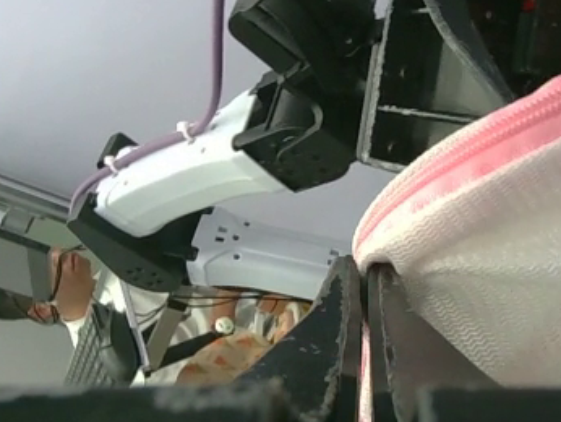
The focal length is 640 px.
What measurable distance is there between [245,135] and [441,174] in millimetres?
304

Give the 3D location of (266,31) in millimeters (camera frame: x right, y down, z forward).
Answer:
(-7, -93, 330)

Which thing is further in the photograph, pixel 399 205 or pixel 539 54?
pixel 539 54

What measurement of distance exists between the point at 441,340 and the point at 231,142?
13.70 inches

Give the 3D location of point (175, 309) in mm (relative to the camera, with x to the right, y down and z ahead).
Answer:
(-150, 143, 971)

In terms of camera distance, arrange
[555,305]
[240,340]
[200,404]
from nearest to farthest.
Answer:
1. [200,404]
2. [555,305]
3. [240,340]

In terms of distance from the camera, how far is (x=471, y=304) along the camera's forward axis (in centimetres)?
12.5

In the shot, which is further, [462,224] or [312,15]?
[312,15]

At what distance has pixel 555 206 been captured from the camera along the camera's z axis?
0.120 m

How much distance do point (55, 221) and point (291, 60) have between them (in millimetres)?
640

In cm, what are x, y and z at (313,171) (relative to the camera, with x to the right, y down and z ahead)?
(2.2, -2.5, 40.6)

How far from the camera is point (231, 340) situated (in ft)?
3.609

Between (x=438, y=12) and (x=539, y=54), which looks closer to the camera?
(x=438, y=12)

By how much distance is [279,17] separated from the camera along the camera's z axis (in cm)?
31.3

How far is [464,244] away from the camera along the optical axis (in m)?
0.123

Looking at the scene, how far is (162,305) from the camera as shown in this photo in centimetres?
93.7

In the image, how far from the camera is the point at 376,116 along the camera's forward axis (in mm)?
246

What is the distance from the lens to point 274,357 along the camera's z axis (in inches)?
3.43

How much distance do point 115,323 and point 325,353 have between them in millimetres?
808

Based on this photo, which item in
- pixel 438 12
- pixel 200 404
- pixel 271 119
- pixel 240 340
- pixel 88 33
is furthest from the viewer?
pixel 240 340

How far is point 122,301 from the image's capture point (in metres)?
0.878

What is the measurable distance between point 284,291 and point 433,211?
480 millimetres

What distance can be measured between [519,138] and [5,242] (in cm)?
75.6
